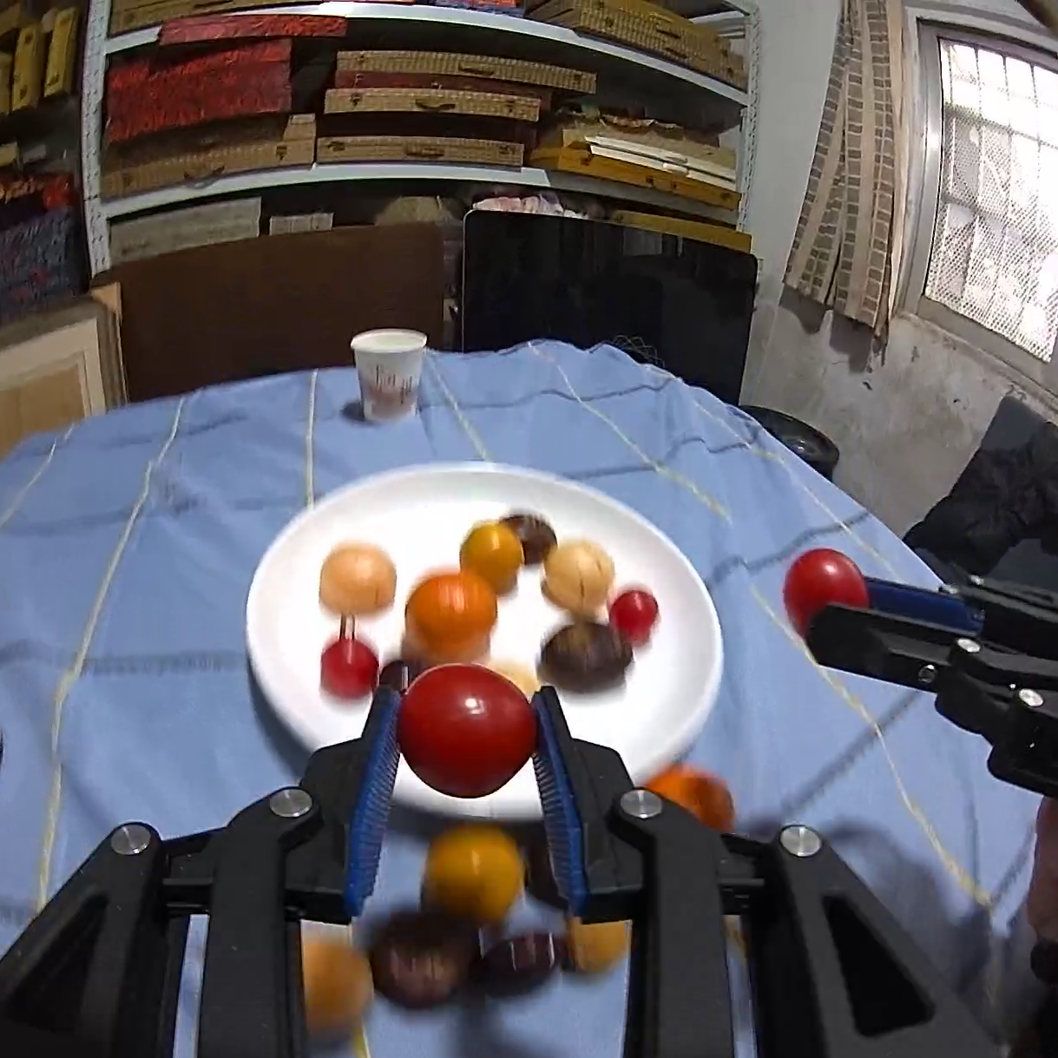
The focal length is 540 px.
Prompt: In this picture, how far from the camera is the pale round fruit at (358, 574)?
Response: 11 inches

Prompt: Quick check: width of the red tomato at (469, 730)?
Response: 1 inch

Prompt: With the gripper opened to 3 inches, will the pale round fruit at (358, 574) fit between the fingers? True or false?
Response: true

Prompt: Depth-wise, which is further back, the blue checked cloth or the red tomato at (469, 730)?
Response: the blue checked cloth

